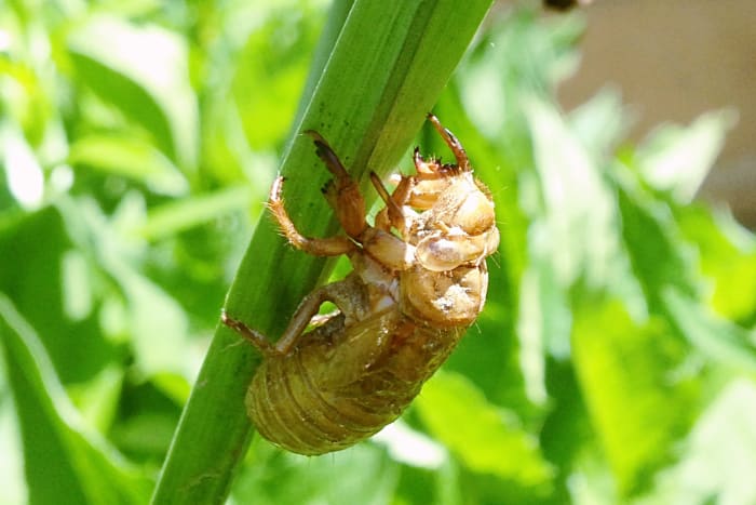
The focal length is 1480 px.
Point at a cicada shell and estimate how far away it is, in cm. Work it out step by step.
Pixel: (375, 303)
Edges: (287, 449), (466, 154)
Size in the image = sqrt((466 - 287)^2 + (449 - 154)^2) = 345 px
Physical size ≈ 2.7 cm
Depth = focal length * physical size / size in the image = 1480 * 2.7 / 345 = 11.6 cm
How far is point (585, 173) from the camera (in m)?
0.16
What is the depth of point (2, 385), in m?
0.11
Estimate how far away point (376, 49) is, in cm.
7.8
